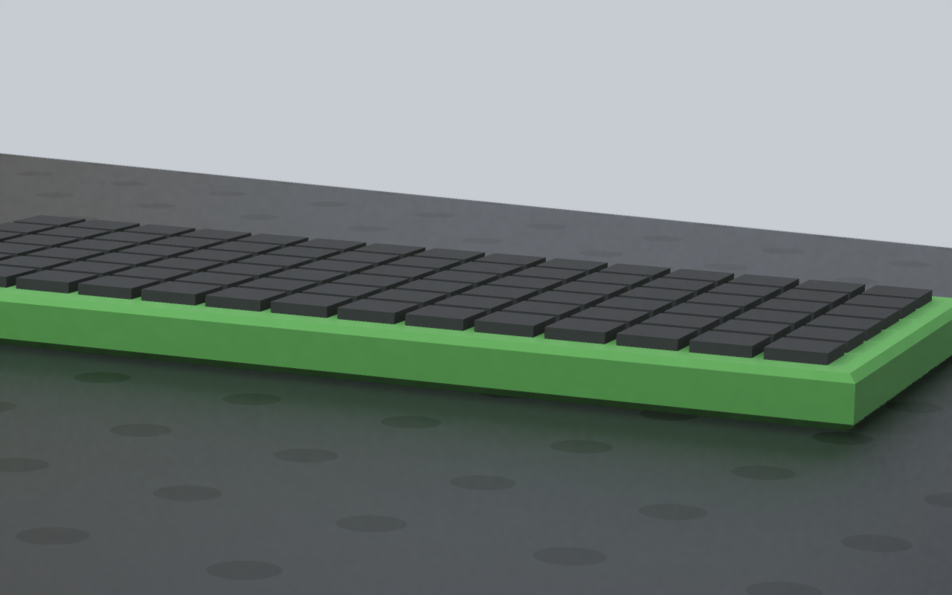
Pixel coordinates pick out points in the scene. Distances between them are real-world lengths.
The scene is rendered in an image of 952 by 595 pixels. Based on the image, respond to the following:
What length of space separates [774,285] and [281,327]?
5.72 inches

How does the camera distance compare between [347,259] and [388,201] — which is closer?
[347,259]

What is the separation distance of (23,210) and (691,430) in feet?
1.36

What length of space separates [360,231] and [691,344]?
1.020ft

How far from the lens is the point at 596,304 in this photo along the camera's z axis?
76.8 centimetres

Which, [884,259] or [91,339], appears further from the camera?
[884,259]

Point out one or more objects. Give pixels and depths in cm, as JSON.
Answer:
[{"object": "keyboard", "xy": [471, 320], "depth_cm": 74.5}]

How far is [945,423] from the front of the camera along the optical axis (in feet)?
2.33

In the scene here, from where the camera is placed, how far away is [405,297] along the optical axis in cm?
77.2

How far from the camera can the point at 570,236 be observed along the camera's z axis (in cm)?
101.5

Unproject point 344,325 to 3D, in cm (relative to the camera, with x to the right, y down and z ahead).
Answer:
(-3.3, 0.7, 74.4)

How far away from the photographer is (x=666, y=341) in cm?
72.1

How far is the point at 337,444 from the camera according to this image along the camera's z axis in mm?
669

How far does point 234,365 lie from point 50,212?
302mm

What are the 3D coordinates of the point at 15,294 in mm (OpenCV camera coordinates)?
(-123, -1, 779)

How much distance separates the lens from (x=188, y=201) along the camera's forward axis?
3.539 ft

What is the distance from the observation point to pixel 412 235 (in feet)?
3.30
